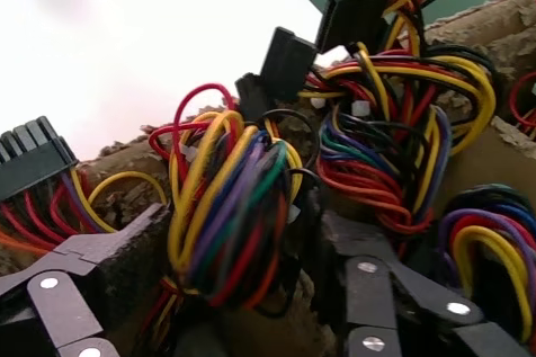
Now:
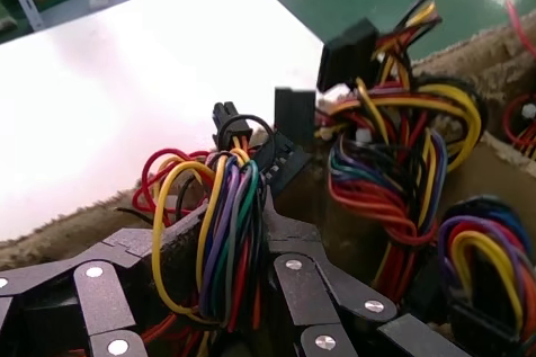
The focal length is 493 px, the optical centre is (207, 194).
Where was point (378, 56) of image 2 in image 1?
[387, 16]
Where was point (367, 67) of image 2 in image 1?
[375, 26]
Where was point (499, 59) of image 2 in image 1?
[512, 29]
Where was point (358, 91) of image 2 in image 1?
[360, 56]
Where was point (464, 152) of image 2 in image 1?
[472, 134]
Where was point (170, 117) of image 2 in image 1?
[148, 76]
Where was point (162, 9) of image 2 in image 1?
out of view
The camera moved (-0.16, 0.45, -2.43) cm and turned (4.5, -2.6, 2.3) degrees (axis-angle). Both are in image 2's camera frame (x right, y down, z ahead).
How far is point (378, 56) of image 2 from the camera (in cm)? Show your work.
Match in image 1: (387, 16)
Lens distortion: small
Without the rotation = (387, 16) rotated by (-4.5, 2.6, -2.3) degrees = (401, 49)
Parallax in x = 401 - 378 = 23 px
Pixels from centre = 401 - 207 = 194 px
Depth = (focal length * move right - pixels from centre * move ahead) / parallax = (493 * (-0.16) - 194 * (-2.43)) / 23 = (-78.88 - (-471.42)) / 23 = 392.54 / 23 = 17.1 cm
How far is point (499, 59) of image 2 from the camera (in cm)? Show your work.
Match in image 1: (512, 29)
Lens distortion: small
Without the rotation = (512, 29) rotated by (-4.5, 2.6, -2.3) degrees = (530, 54)
Parallax in x = 530 - 499 = 31 px
Pixels from centre = 530 - 207 = 323 px
Depth = (focal length * move right - pixels from centre * move ahead) / parallax = (493 * (-0.16) - 323 * (-2.43)) / 31 = (-78.88 - (-784.89)) / 31 = 706.01 / 31 = 22.8 cm
